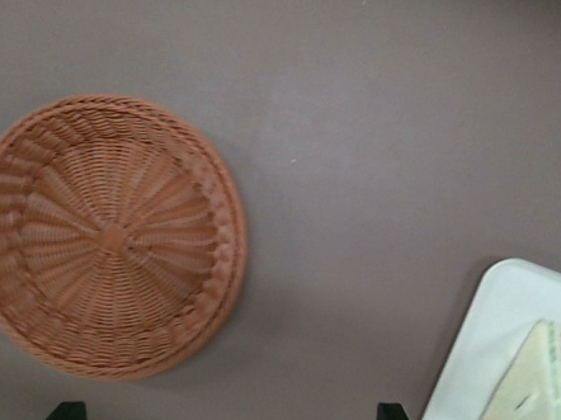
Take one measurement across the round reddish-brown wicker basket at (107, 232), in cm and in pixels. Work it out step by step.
Physical size: about 28.8 cm
Edges: (105, 95), (105, 378)
Size in the image = 378 - 95 = 283 px
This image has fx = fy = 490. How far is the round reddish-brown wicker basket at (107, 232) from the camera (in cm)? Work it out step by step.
Depth = focal length * physical size / size in the image = 490 * 28.8 / 283 = 49.9 cm
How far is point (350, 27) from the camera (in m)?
0.52
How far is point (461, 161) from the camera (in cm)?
53.3
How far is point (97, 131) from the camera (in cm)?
51.7
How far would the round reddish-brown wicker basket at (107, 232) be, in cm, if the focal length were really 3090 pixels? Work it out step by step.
Depth = focal length * physical size / size in the image = 3090 * 28.8 / 283 = 314.5 cm
